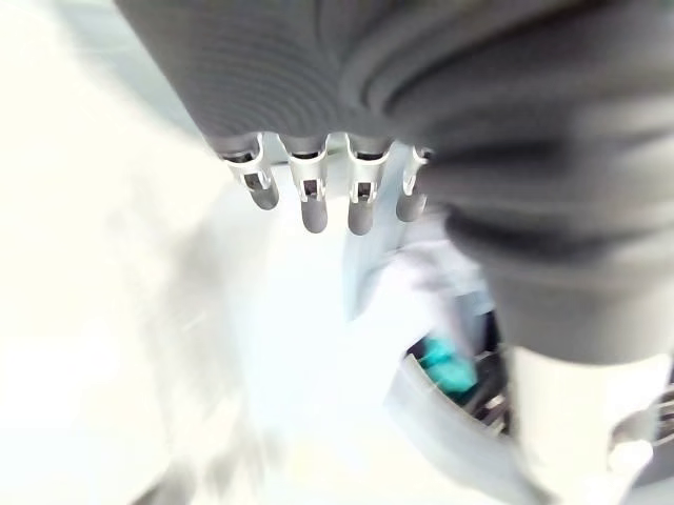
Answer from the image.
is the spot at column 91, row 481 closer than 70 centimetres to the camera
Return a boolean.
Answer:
true
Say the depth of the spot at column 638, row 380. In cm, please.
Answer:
10.5
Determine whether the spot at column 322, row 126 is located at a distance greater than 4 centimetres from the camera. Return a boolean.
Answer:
true
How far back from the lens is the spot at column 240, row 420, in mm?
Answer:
500
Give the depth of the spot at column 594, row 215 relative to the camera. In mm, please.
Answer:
54
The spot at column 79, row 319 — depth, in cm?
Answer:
38.7
